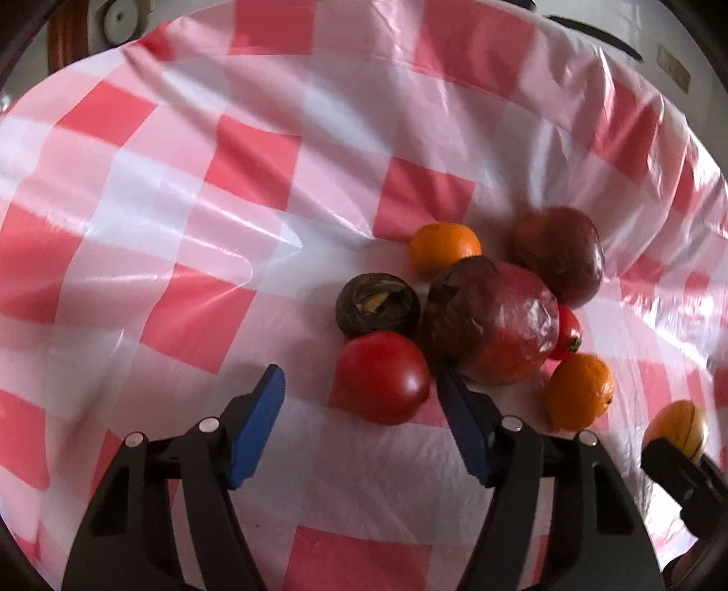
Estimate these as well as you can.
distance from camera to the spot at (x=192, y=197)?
About 125 millimetres.
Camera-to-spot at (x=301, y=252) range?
About 167 millimetres.
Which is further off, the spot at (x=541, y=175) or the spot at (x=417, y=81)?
The spot at (x=541, y=175).
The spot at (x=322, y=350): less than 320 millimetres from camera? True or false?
True.
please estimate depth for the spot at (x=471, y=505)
About 89 millimetres.
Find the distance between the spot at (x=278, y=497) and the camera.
About 88 millimetres.
